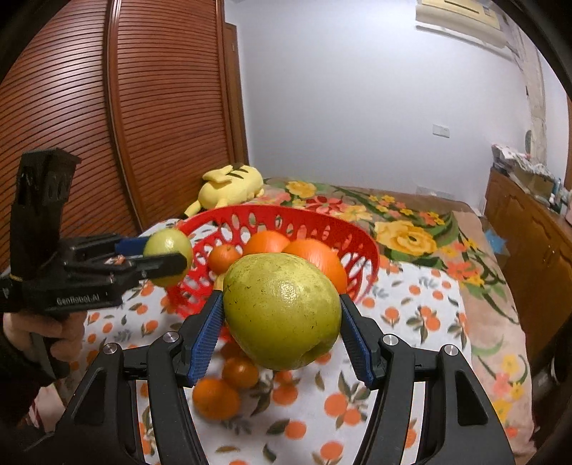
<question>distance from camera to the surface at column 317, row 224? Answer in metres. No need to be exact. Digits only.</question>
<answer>0.33</answer>
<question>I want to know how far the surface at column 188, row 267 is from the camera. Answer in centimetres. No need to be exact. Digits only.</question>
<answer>18</answer>
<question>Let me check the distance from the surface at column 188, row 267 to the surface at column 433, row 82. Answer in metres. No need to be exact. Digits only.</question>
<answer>2.17</answer>
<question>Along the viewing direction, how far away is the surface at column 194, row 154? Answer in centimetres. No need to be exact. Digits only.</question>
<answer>102</answer>
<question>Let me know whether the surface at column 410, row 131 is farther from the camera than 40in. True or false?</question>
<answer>True.</answer>
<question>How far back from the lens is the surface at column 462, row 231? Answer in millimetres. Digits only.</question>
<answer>858</answer>
